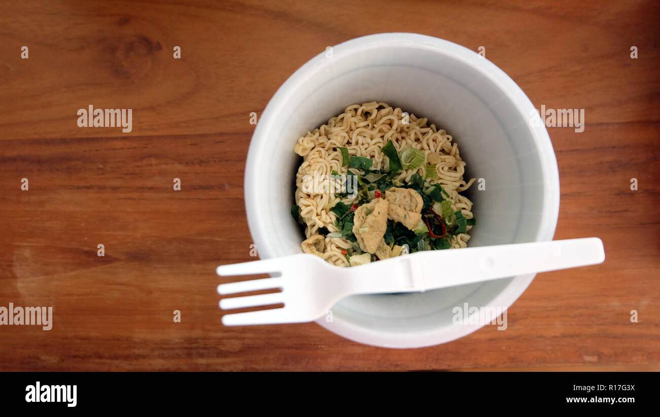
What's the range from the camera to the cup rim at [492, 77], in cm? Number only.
17
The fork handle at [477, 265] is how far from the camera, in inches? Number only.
6
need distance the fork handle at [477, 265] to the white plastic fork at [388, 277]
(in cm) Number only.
3
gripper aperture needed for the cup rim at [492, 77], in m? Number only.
0.10
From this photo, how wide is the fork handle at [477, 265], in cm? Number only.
1
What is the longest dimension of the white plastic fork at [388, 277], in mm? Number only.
117
